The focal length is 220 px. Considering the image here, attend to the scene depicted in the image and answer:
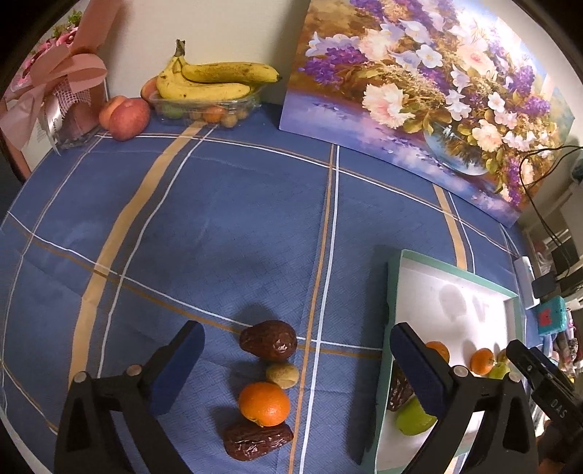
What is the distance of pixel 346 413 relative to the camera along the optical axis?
0.532ft

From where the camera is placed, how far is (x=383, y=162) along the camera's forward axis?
33.2 centimetres

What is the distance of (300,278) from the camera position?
0.213 metres

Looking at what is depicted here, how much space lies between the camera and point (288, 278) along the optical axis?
0.210 metres

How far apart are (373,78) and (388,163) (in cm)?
15.0

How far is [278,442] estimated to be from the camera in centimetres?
12.7

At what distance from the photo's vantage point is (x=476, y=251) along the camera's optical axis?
283mm

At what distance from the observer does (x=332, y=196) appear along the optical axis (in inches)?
10.41

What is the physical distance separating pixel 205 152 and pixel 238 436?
319mm

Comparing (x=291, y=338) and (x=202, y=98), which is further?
(x=202, y=98)

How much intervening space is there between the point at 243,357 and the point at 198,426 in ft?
0.256

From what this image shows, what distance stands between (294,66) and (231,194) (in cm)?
21.3

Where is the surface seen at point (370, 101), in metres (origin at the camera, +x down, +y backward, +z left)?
(-0.231, -0.260, -0.112)

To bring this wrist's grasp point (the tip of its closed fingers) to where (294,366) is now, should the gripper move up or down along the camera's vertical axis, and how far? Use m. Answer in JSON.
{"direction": "down", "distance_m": 0.052}

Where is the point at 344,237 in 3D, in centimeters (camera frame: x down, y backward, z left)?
(-2.1, -24.1, -5.5)

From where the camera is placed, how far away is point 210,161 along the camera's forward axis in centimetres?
25.8

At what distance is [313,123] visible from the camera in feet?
0.996

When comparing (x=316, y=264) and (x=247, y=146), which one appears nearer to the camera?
(x=316, y=264)

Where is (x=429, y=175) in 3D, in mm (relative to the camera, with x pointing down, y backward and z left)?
(-146, -334, -244)

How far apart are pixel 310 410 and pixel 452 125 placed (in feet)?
1.427

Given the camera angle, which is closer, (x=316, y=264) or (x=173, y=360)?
(x=173, y=360)

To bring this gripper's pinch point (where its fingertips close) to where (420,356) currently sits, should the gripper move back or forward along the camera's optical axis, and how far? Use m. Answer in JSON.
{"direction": "back", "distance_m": 0.055}

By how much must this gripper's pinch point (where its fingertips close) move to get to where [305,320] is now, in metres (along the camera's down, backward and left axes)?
(0.023, -0.066, -0.010)

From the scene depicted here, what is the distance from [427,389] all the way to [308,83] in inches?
14.13

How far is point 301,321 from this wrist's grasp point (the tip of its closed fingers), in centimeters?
6.9

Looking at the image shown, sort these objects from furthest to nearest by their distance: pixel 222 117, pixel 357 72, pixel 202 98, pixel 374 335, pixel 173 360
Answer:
1. pixel 222 117
2. pixel 202 98
3. pixel 357 72
4. pixel 374 335
5. pixel 173 360

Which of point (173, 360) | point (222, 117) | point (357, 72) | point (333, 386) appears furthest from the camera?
point (222, 117)
